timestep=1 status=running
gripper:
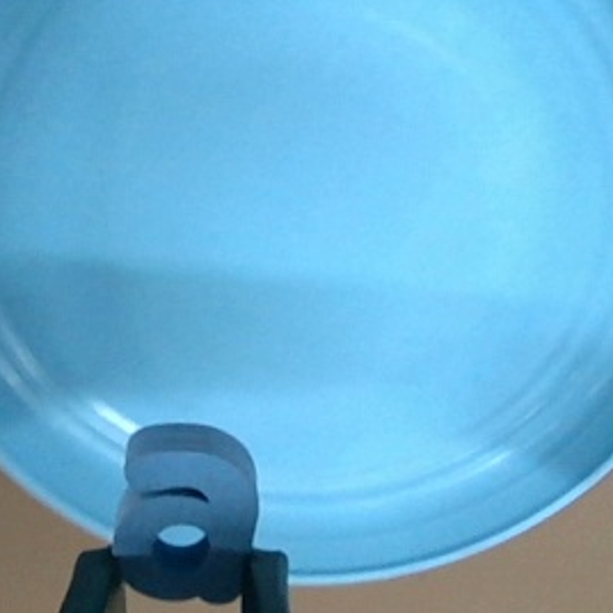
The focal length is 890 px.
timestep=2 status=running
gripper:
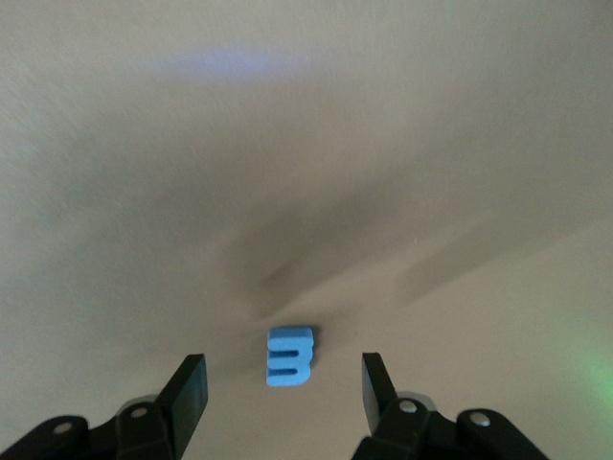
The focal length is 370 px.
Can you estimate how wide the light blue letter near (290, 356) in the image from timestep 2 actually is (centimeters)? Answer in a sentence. Width-wise, the light blue letter near (290, 356) in the image from timestep 2 comes in at 2.5 cm.
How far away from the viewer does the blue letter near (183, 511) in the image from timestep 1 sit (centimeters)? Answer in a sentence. The distance from the camera to the blue letter near (183, 511) in the image from timestep 1 is 14.8 cm.
